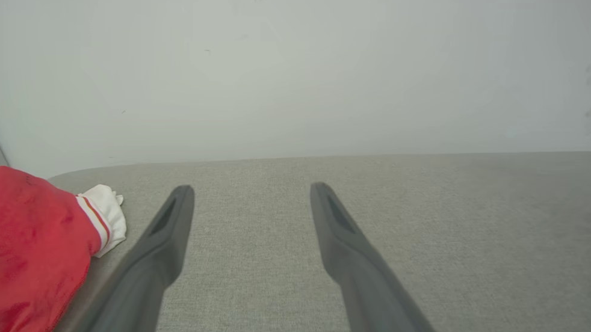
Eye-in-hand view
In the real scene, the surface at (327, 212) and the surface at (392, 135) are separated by 65.7 centimetres, point to point.
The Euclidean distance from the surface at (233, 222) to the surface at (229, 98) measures 38.1 centimetres.
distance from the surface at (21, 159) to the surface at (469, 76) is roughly 107.3 centimetres
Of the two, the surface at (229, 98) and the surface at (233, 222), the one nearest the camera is the surface at (233, 222).
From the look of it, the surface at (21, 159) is 66.6 centimetres from the camera.
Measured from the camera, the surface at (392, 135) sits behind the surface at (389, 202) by 33.7 centimetres.
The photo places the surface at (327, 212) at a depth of 9.0 centimetres.
